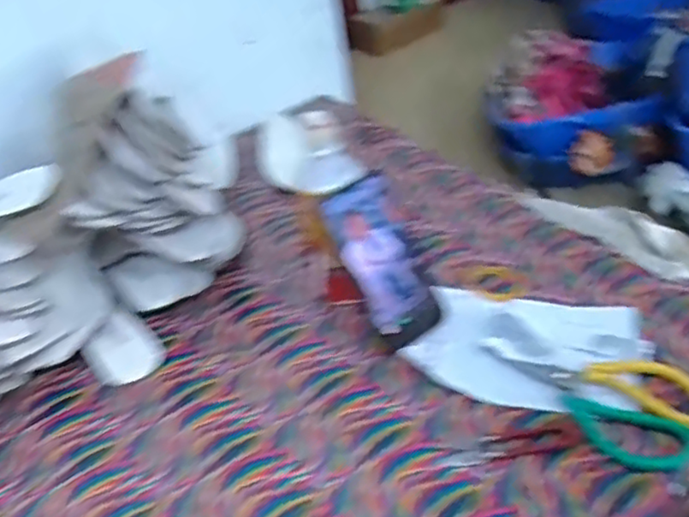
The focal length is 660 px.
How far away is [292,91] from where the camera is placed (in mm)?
1106

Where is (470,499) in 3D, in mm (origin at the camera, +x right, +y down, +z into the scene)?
(97, 186, 506)

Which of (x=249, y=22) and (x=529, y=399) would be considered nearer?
(x=529, y=399)

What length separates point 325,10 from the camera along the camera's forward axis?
3.403ft

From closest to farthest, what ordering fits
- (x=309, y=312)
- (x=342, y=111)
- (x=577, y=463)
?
(x=577, y=463) < (x=309, y=312) < (x=342, y=111)

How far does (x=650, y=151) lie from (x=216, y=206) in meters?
1.518

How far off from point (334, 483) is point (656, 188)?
152.5 cm

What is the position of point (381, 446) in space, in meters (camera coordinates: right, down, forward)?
(0.031, 0.158, 0.553)

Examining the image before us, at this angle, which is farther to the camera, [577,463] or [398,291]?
[398,291]

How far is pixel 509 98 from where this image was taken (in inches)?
79.69

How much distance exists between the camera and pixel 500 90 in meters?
2.037

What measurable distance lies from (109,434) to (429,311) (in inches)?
12.24

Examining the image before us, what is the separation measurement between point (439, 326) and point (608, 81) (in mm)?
1672

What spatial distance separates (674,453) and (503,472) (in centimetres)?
13.6

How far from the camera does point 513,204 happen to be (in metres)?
0.784

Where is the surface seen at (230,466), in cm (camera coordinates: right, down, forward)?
(-9.5, 17.4, 55.8)

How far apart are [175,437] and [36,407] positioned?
0.503ft

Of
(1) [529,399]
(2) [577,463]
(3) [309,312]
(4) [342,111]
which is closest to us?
(2) [577,463]

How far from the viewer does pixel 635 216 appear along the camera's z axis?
0.804 m

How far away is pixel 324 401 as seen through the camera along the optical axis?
59.8 cm

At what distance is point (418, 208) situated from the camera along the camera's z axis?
2.772 feet

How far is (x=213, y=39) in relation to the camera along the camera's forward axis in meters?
1.073

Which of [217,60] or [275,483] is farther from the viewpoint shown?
[217,60]
